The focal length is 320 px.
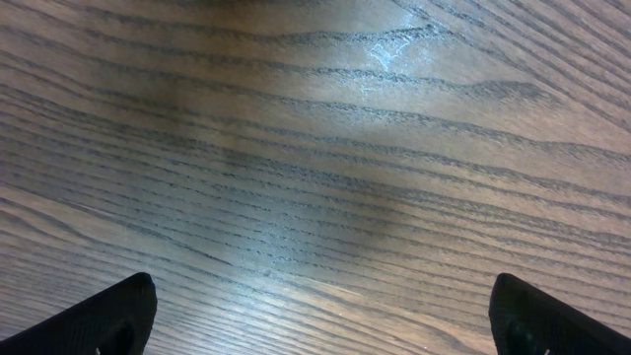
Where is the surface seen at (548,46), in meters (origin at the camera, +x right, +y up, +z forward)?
(0.088, 0.050, 0.121)

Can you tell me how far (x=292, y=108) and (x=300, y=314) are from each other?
0.103m

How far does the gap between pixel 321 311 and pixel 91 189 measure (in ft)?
0.387

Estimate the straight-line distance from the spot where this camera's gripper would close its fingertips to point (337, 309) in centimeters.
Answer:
7.5

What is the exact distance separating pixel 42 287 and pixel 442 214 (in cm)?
18.5

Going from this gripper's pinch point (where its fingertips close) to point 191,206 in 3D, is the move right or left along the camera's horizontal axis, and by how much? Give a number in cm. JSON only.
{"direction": "left", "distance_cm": 5.2}

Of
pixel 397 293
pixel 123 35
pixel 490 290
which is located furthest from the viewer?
pixel 397 293

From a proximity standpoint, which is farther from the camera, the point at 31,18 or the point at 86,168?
the point at 86,168

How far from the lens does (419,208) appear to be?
5.64 inches

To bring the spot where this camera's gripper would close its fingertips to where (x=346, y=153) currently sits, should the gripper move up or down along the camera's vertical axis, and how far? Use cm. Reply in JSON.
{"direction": "up", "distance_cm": 4.4}

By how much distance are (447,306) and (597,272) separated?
8.1 cm

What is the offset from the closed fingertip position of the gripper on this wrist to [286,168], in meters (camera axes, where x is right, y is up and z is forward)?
(-0.012, 0.038, 0.036)

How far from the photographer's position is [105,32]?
0.108 metres

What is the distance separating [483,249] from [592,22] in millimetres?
102

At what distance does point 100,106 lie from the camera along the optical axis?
11.7 cm

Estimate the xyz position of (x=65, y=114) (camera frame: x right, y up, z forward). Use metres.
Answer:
(-0.093, 0.024, 0.117)

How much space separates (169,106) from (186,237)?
2.23 inches

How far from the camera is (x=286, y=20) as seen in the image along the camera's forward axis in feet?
0.364

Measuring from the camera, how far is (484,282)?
16.2 centimetres

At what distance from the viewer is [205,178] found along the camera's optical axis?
0.429 ft

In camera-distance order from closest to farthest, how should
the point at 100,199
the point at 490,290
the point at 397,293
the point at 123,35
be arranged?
the point at 490,290
the point at 123,35
the point at 100,199
the point at 397,293

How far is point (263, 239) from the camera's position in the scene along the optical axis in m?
0.144

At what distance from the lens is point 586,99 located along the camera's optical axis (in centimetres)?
12.9

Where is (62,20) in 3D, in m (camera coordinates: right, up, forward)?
(-0.085, 0.053, 0.106)

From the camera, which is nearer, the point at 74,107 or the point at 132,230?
the point at 74,107

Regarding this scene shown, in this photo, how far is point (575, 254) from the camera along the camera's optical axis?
16.0cm

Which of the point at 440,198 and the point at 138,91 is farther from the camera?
the point at 440,198
